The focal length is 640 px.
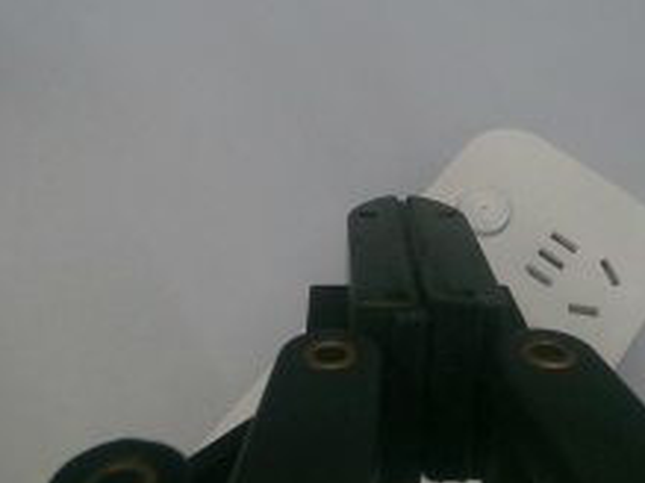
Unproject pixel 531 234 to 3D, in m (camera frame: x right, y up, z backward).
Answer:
(0.058, 0.002, -0.176)

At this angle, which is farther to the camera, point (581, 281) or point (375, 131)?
point (375, 131)

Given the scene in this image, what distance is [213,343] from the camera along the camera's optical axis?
200mm

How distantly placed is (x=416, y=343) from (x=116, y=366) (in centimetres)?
14.7

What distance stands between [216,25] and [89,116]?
0.060 metres

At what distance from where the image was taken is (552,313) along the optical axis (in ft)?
0.549

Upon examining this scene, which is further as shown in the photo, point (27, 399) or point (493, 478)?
point (27, 399)

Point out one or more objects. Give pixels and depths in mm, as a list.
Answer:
- white power strip (581, 251): 174 mm

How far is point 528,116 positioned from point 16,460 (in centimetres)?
20.0

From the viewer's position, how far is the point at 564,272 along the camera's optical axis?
0.172 m

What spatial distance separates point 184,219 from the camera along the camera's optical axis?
21.6cm

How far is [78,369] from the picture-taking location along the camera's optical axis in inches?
7.77

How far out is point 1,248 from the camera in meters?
0.213

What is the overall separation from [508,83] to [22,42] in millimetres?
188

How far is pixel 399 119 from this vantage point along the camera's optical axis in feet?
0.752

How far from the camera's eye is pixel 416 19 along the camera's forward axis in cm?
24.7

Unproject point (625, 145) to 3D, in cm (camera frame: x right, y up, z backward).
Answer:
(10.8, 3.4, -22.3)
